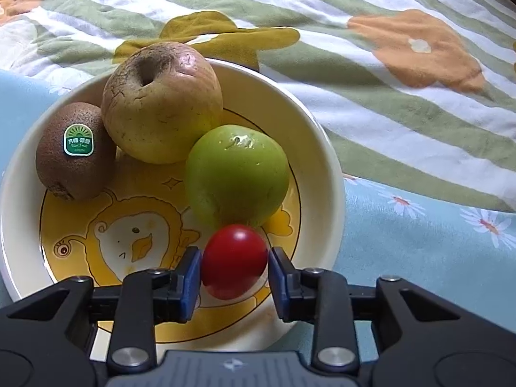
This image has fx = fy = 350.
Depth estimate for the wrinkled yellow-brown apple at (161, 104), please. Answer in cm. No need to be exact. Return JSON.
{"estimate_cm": 17}
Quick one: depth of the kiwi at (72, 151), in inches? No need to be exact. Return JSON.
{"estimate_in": 7}
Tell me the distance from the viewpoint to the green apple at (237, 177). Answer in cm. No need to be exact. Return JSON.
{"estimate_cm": 16}
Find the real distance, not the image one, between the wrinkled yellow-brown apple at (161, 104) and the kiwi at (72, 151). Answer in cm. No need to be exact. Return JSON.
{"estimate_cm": 6}
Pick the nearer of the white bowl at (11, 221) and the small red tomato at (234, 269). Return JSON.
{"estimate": "small red tomato"}
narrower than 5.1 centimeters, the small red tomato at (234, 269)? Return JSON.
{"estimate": true}
